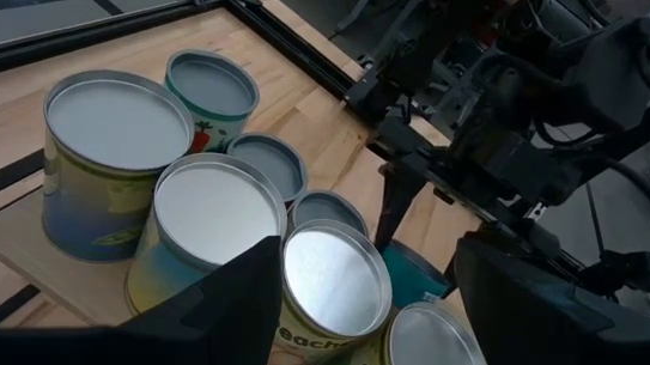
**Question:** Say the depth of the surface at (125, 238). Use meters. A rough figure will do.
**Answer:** 0.24 meters

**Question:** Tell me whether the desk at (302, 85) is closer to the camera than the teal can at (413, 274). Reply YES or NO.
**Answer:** NO

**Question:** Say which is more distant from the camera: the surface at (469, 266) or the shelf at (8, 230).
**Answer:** the shelf at (8, 230)

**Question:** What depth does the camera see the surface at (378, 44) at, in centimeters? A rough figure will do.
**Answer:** 322 centimeters

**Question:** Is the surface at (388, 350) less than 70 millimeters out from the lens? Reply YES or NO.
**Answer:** NO

